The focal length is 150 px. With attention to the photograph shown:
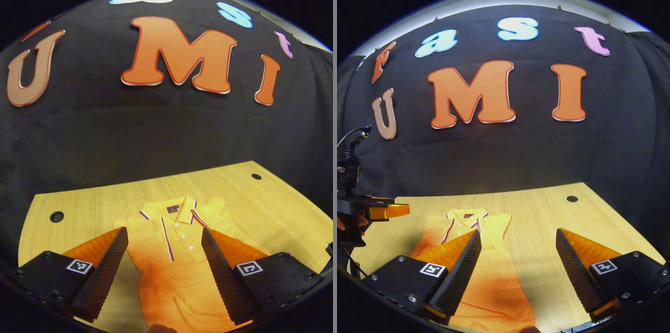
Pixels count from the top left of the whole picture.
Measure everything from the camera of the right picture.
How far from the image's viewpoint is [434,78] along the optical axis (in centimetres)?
46.6

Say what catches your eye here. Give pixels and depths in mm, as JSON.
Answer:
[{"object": "shirt", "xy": [494, 277], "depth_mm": 266}, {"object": "bare table", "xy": [541, 208], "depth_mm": 558}]

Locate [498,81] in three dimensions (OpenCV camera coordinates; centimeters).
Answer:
(-2.5, -36.9, 48.5)

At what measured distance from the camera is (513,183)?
70.5 cm

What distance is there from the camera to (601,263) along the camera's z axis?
0.192 ft

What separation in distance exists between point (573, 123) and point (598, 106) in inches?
6.33

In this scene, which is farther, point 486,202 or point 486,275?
point 486,202

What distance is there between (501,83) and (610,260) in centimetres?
61.5

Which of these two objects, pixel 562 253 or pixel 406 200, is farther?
pixel 406 200

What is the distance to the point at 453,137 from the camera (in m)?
0.59

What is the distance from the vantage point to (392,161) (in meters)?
0.64

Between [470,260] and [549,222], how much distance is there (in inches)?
17.04

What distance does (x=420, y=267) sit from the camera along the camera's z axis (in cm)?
6.2

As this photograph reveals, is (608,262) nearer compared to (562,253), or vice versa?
(608,262)

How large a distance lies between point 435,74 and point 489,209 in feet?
2.26

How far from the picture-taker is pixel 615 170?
0.62m

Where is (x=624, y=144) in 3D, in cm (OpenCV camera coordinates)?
(62.3, -13.7, 57.2)

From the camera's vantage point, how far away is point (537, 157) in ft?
2.11
